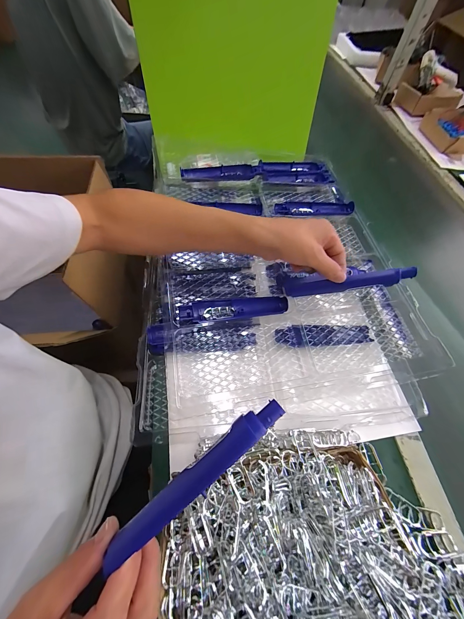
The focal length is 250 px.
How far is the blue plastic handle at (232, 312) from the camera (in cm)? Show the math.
Opposite edges: (175, 315), (287, 303)
Real size ≈ 18.4 cm
Size in the image = √((287 - 175)² + (315 - 303)²) = 113 px
Distance from the camera = focal length · real size / size in the image = 250 · 18.4 / 113 = 40.7 cm
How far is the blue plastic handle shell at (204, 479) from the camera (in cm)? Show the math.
Opposite edges: (102, 566), (277, 402)
Real size ≈ 18.6 cm
Size in the image = √((277 - 102)² + (566 - 402)²) = 240 px
Distance from the camera = focal length · real size / size in the image = 250 · 18.6 / 240 = 19.4 cm
